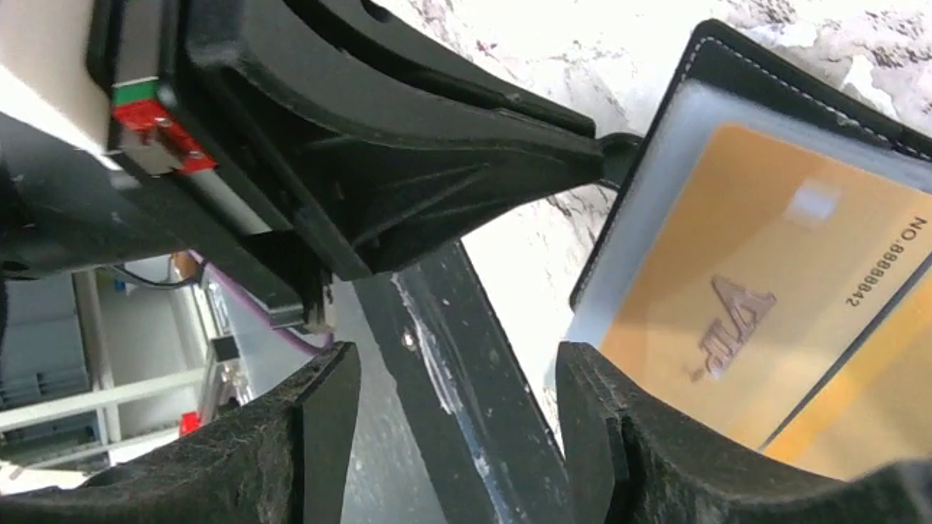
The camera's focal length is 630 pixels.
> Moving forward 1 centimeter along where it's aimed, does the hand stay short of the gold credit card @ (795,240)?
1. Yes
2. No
1. Yes
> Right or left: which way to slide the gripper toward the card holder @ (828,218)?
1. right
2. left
1. right
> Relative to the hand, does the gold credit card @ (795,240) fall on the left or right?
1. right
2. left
1. right
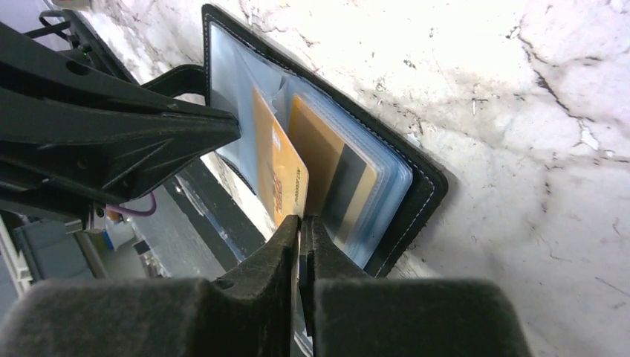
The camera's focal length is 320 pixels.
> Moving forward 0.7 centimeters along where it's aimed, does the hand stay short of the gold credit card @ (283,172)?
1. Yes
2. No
1. Yes
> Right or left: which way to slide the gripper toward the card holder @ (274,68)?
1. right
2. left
2. left
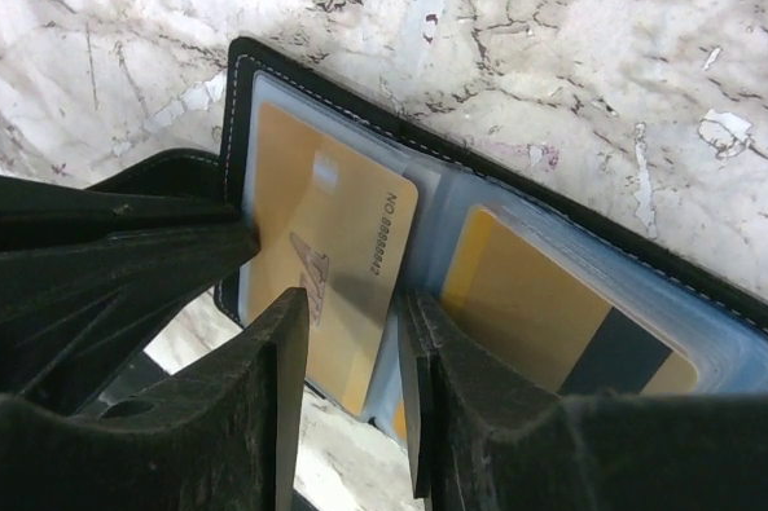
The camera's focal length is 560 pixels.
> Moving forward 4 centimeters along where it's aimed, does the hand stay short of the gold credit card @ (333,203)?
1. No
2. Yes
1. No
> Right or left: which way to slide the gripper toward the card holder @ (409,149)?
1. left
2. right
2. right
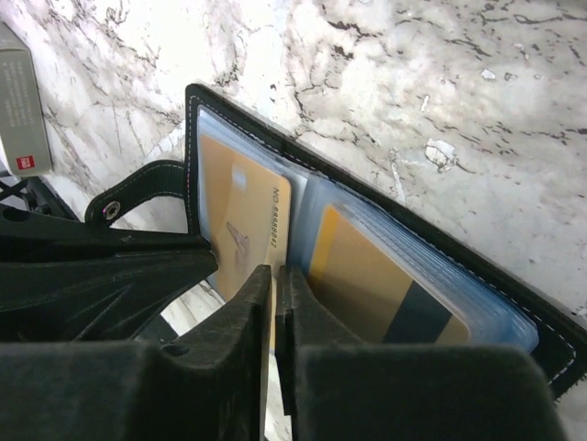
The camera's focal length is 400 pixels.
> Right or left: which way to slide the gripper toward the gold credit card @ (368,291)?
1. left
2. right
2. right
